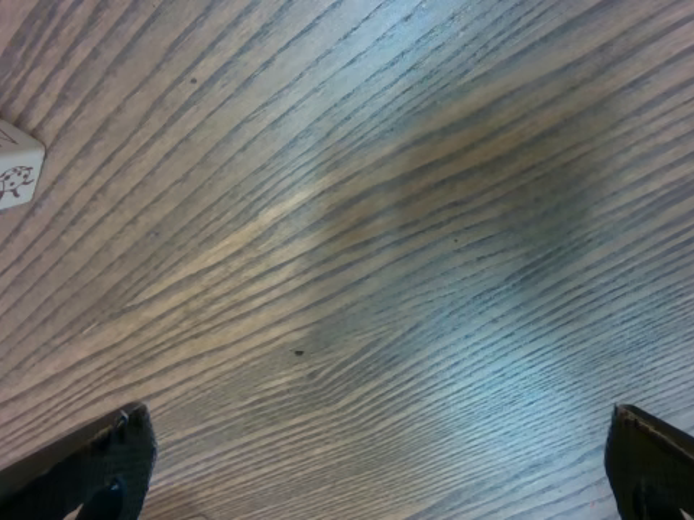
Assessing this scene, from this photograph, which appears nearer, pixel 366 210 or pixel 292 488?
pixel 366 210

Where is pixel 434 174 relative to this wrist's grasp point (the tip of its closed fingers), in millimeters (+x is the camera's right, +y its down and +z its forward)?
(27, -67, 82)

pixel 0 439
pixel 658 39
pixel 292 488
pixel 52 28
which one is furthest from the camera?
pixel 0 439

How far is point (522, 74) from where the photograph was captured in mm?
158

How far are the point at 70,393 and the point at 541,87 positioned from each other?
0.270 meters

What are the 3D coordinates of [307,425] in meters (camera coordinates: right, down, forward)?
(-0.019, 0.081, 0.232)

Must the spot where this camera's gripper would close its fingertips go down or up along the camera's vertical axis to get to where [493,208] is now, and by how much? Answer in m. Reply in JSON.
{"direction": "up", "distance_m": 0.054}

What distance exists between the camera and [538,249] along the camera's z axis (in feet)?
0.585

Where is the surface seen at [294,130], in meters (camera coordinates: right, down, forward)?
(-0.020, -0.050, 0.182)

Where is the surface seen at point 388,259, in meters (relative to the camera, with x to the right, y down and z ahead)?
(0.017, 0.000, 0.193)

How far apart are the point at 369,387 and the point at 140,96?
0.515 feet

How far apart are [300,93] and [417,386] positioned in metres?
0.134

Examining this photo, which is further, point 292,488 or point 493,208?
point 292,488

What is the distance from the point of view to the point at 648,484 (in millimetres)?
78

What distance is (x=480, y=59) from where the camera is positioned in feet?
0.524

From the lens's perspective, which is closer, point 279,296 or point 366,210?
point 366,210

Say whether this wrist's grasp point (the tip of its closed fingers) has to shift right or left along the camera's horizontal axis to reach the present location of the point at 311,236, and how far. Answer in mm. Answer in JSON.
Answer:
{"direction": "left", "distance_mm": 20}

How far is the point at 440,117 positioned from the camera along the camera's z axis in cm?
16.9

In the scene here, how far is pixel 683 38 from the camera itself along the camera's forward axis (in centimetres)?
14.4

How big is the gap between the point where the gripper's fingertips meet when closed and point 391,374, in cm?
12.0

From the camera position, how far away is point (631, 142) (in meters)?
0.158

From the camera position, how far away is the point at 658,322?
0.584 feet

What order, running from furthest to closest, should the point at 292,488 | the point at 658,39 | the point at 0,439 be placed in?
the point at 0,439, the point at 292,488, the point at 658,39

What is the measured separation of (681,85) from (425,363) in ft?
0.466

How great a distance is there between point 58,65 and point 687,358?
0.280 meters

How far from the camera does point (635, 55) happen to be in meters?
0.149

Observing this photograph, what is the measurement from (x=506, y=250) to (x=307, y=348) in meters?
0.099
